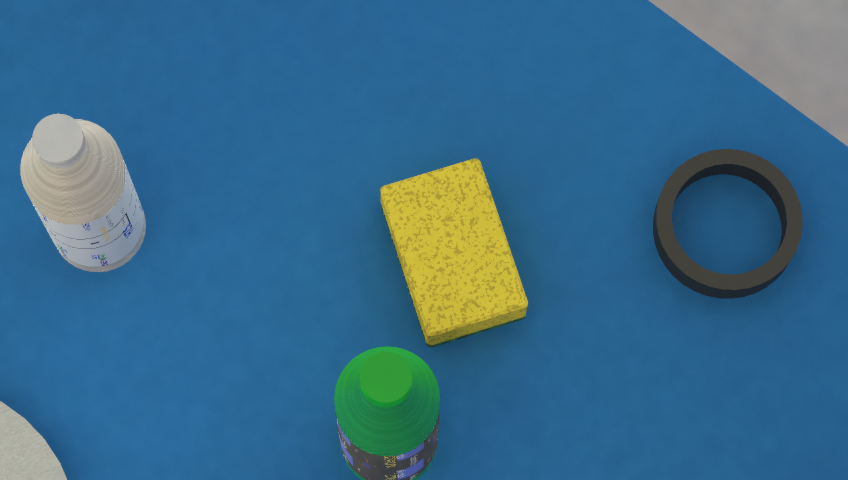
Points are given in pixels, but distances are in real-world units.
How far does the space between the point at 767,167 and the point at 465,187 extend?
0.664ft

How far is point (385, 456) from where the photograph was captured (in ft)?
4.738

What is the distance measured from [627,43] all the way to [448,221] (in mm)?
188

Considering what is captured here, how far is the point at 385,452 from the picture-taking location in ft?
4.697

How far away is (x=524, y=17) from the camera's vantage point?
1.645 metres

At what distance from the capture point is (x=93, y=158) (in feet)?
4.740

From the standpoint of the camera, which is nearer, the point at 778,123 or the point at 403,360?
the point at 403,360

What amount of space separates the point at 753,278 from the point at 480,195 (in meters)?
0.187

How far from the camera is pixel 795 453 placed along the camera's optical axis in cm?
156.6

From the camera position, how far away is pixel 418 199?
1.573 meters

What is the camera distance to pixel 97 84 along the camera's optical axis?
1631 millimetres

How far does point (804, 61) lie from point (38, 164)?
2.478 ft

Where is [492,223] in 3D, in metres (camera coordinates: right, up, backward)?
(0.045, 0.011, -1.568)

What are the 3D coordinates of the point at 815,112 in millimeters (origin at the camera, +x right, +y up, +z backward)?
(332, 108, -2031)

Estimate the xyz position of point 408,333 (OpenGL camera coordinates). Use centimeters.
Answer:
(-1.0, -6.2, -158.6)

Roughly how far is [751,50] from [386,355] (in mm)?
737

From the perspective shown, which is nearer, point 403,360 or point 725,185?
point 403,360

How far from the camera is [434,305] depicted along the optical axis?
155.4 centimetres

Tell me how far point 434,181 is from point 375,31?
0.130 meters

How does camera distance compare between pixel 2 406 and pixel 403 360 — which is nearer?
pixel 403 360

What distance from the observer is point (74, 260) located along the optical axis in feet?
5.172
